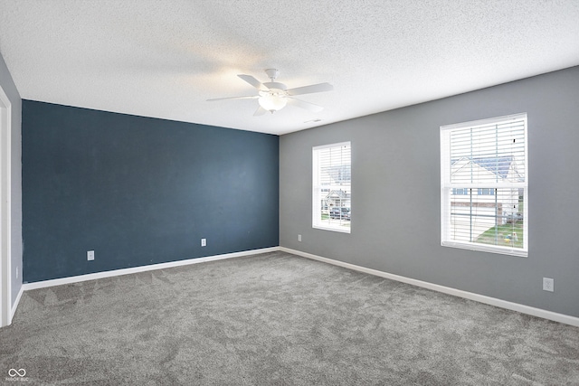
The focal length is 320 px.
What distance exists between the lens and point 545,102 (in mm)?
3113

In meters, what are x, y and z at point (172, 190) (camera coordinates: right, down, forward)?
(-1.93, -0.04, 5.22)

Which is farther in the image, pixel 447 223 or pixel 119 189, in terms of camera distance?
pixel 119 189

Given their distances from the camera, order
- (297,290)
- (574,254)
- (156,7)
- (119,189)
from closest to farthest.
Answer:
(156,7) < (574,254) < (297,290) < (119,189)

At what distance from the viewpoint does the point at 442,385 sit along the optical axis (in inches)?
81.6

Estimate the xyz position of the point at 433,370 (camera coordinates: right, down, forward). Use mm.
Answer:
(1019, 1253, 2240)

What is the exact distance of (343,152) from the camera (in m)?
5.39

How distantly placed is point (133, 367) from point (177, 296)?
1509 mm

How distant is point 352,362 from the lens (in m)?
2.33

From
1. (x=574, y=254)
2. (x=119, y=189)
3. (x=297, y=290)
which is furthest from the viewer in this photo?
(x=119, y=189)

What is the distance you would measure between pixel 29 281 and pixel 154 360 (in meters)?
2.86

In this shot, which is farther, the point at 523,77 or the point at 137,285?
the point at 137,285

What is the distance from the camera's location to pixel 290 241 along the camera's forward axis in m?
6.34

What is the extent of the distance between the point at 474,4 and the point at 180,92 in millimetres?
3003

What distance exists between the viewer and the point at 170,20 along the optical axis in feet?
7.08

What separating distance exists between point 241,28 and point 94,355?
2670 mm

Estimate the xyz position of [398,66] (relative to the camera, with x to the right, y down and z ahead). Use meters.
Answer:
(1.01, -1.18, 2.95)

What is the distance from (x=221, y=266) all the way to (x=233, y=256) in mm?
679

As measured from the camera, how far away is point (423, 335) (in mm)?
2754

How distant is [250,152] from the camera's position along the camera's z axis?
614 centimetres

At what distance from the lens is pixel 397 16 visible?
212 centimetres

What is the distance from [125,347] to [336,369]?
1.67 meters

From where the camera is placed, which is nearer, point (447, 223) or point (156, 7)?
point (156, 7)
